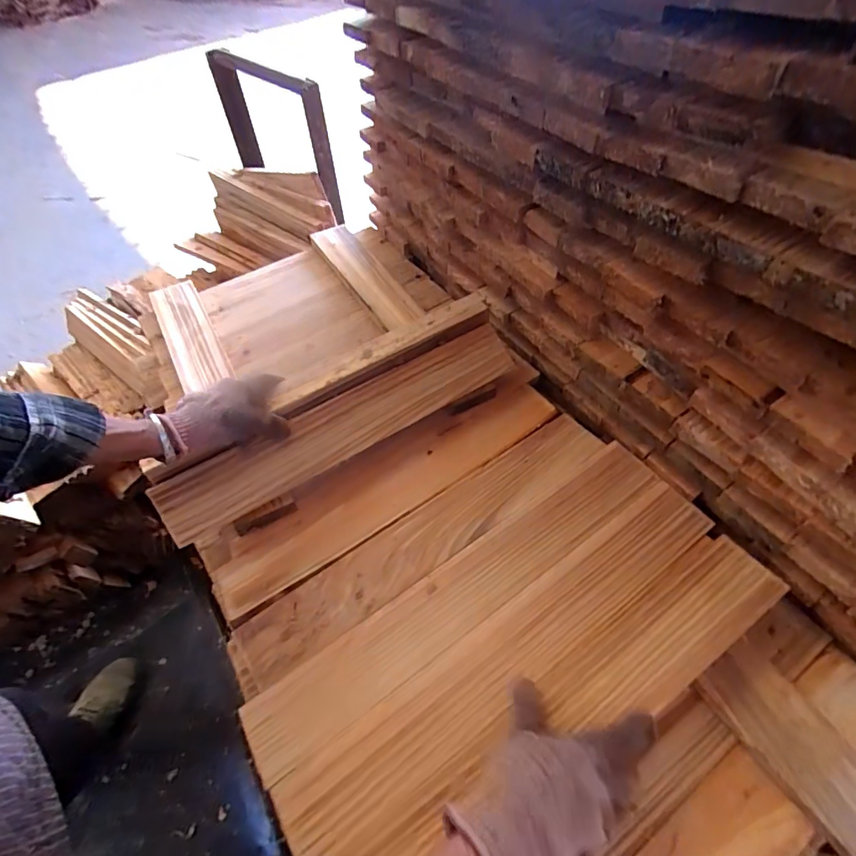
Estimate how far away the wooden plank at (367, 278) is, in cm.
82.3
